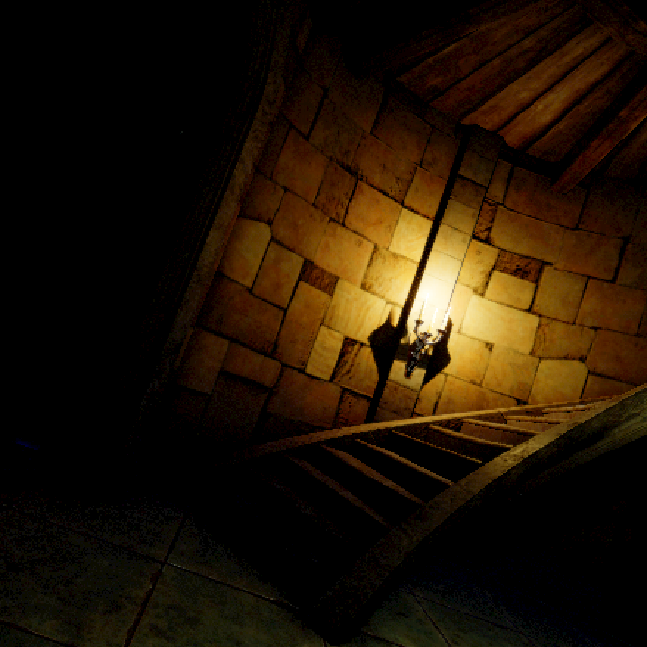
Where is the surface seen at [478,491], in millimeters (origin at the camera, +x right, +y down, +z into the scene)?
(1154, 1267, 3649)

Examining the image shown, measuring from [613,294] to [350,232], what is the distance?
3612 millimetres

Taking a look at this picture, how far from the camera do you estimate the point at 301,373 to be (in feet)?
19.2

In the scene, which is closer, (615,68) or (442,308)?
(615,68)

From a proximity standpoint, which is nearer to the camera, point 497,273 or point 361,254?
point 361,254

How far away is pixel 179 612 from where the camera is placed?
2594 millimetres

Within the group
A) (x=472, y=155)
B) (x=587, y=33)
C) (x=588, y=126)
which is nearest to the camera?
(x=587, y=33)

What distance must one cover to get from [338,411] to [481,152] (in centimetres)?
406

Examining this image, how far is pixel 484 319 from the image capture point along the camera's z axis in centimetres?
667

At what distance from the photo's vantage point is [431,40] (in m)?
5.05

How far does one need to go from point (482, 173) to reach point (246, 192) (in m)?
3.48

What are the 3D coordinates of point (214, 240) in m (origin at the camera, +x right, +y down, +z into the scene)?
(-1.08, -0.81, 4.56)

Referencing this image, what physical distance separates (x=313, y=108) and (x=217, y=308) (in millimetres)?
2628

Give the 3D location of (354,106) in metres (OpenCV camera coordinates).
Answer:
(0.36, -2.71, 6.00)

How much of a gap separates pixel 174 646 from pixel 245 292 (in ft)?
11.7

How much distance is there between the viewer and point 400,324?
20.9 ft

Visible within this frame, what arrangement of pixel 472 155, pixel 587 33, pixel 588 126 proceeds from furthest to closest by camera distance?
pixel 472 155, pixel 588 126, pixel 587 33

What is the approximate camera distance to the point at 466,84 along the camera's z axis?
240 inches

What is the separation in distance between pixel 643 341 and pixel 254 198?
5.22 meters

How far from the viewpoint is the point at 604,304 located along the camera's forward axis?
660 centimetres

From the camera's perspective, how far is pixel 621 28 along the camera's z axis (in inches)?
168

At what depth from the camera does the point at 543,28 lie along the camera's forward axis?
5036 millimetres

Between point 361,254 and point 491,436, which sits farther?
point 361,254
